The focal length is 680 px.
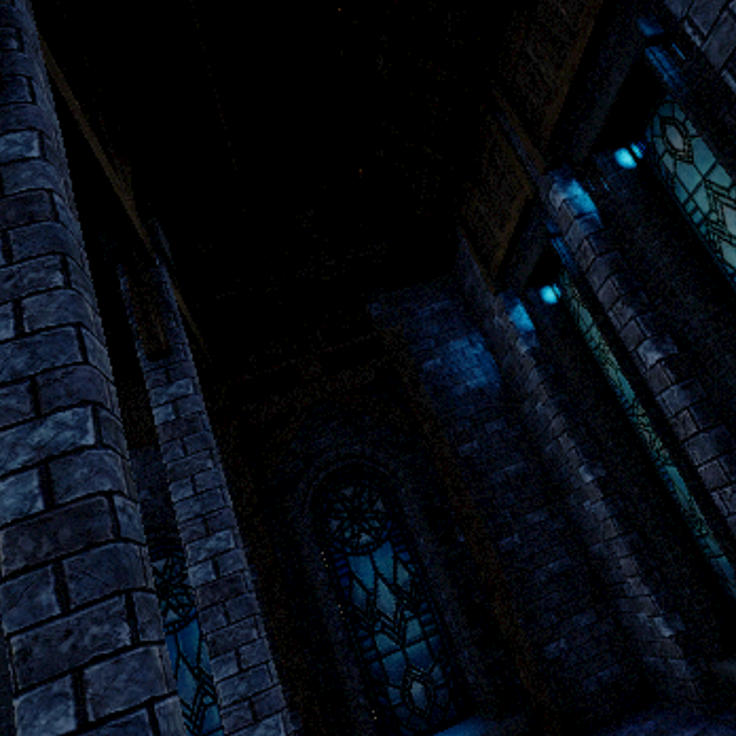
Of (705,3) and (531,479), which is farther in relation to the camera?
(531,479)

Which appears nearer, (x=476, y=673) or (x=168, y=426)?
(x=168, y=426)

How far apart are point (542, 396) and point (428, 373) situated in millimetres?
2249

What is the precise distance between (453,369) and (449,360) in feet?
0.53

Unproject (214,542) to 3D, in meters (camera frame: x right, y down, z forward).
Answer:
(-1.45, 1.62, 6.77)

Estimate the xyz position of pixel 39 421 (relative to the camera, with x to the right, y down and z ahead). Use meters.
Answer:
(-1.42, 0.21, 3.03)

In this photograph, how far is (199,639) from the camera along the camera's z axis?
10357 millimetres

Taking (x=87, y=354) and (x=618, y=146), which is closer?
(x=87, y=354)

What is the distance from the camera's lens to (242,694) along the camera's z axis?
635cm

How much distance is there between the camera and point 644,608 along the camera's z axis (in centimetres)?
886

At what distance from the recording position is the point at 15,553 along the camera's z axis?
286cm

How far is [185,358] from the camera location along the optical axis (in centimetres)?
743

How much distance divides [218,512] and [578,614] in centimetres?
592

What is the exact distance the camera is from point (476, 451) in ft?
35.7

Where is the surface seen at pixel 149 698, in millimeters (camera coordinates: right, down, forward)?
(-814, 1217, 2738)

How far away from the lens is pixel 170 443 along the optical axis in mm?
7092

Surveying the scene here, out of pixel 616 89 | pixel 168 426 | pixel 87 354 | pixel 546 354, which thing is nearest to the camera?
pixel 87 354

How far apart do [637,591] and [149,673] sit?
24.9ft

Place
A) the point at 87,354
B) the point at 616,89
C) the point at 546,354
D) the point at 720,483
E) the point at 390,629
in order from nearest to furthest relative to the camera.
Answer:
the point at 87,354
the point at 616,89
the point at 720,483
the point at 546,354
the point at 390,629

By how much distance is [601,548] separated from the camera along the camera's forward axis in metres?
9.73

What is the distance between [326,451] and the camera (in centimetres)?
1087

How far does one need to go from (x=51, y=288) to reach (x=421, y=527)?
7.85 m

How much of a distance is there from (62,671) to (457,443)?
28.2 feet
